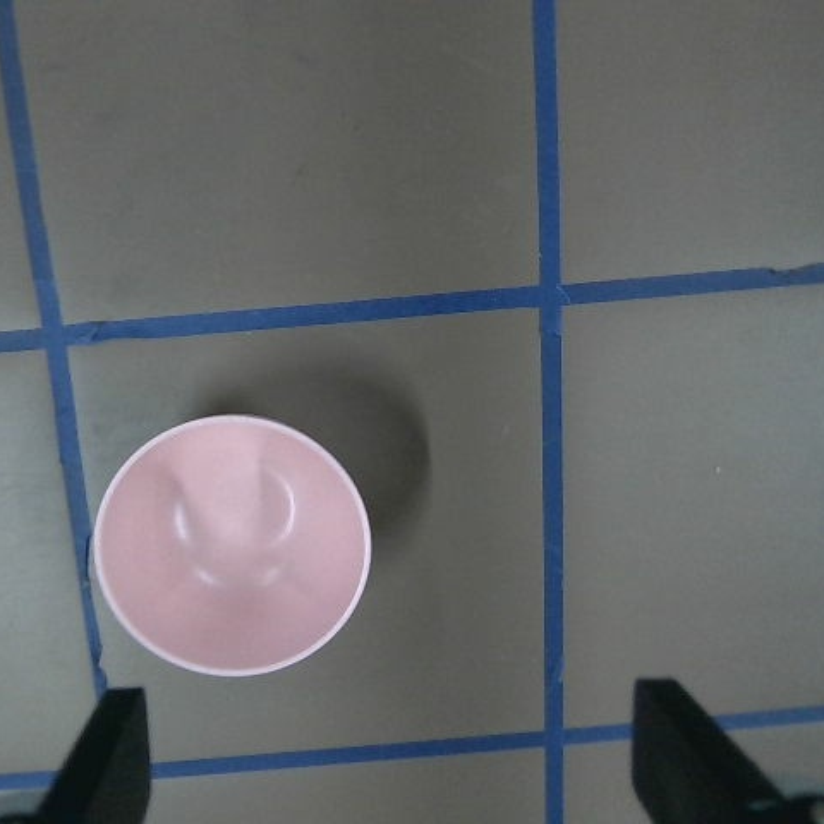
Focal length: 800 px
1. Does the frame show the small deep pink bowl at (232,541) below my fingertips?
no
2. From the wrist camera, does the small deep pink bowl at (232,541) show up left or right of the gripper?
left
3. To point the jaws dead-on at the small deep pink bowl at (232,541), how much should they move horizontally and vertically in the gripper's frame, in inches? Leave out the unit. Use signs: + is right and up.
(-2.4, -1.2)
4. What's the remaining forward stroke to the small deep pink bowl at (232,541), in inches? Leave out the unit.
9.1
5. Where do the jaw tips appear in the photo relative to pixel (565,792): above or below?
above
